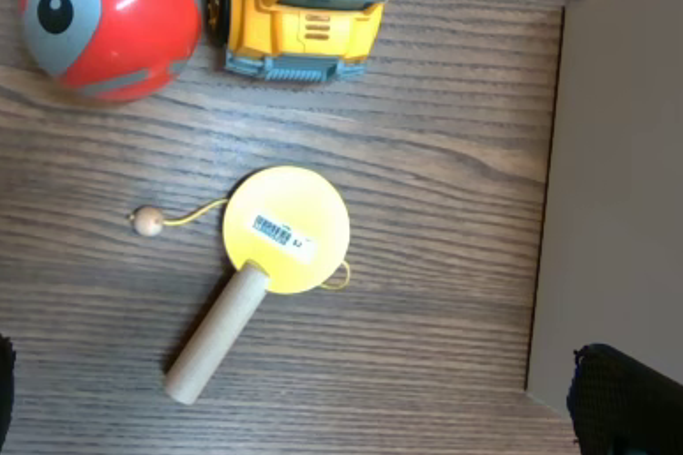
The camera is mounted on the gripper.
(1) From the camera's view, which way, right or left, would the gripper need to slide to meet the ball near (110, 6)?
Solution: left
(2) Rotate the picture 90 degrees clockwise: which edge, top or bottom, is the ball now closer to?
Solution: top
